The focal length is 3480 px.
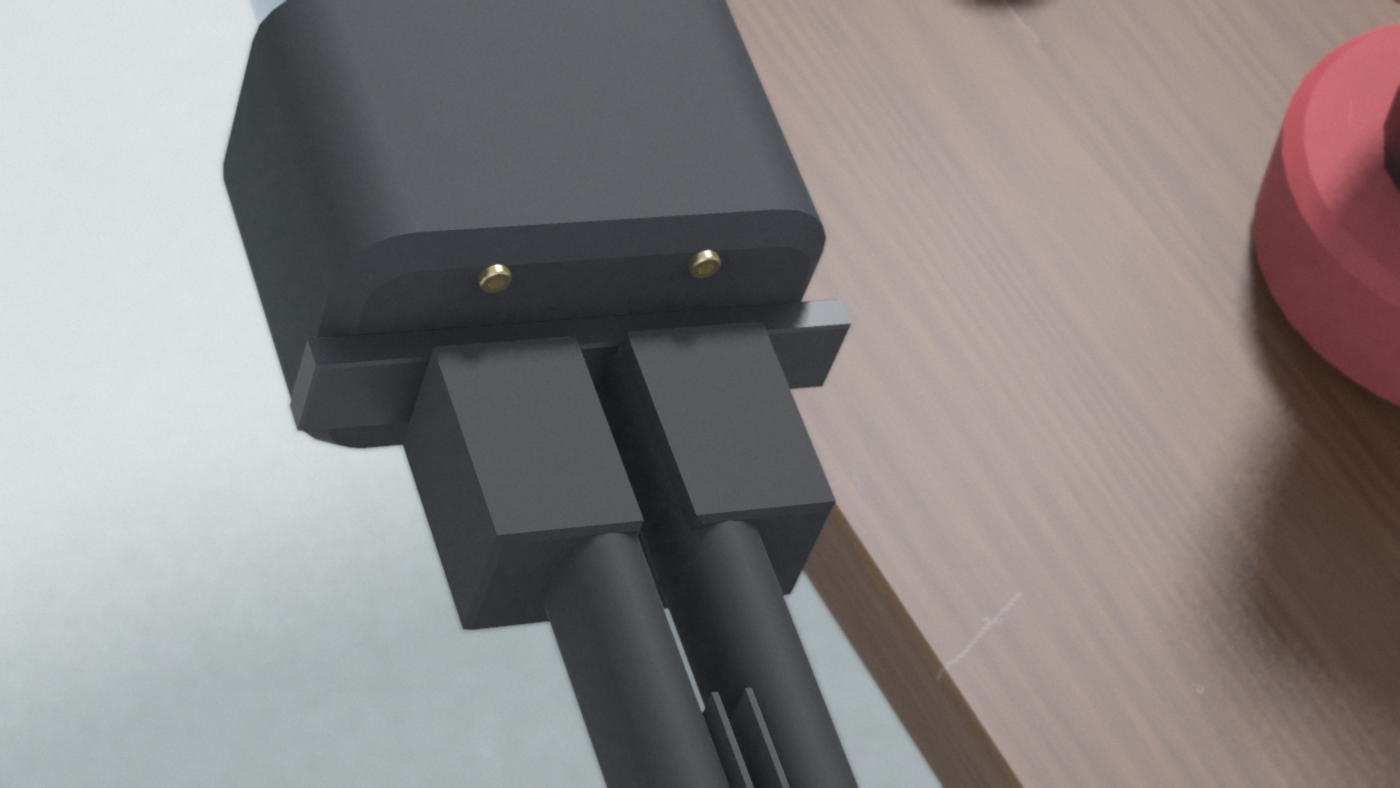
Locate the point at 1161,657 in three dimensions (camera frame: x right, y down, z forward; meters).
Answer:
(0.096, 0.055, 0.726)

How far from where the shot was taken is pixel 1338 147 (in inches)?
30.68

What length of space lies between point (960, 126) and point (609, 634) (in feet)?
1.143

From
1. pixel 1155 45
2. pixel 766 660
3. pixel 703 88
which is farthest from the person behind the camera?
pixel 1155 45

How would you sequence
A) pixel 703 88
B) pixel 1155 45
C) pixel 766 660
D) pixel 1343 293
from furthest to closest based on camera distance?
pixel 1155 45, pixel 1343 293, pixel 703 88, pixel 766 660

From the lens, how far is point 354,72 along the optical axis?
1.729ft

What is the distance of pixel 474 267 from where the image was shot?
514 millimetres

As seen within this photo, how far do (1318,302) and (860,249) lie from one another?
10.3 centimetres

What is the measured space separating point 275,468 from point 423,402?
1406 millimetres

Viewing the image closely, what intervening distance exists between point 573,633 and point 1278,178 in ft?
1.082

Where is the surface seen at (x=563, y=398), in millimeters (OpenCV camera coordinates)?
(-20, 1, 515)

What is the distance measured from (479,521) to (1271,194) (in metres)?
0.336

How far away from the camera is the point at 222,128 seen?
6.797ft

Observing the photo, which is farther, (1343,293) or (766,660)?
(1343,293)

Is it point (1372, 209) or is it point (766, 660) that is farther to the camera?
point (1372, 209)

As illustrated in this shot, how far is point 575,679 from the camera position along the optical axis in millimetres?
502

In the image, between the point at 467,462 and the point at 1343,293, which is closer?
the point at 467,462

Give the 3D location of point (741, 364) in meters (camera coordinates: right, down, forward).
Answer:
(0.006, -0.004, 0.529)

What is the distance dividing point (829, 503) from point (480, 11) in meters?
0.097

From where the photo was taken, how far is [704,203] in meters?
0.529

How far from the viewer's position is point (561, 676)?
6.058 ft

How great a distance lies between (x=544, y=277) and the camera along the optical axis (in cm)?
52.1

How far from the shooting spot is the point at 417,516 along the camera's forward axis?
6.244 feet
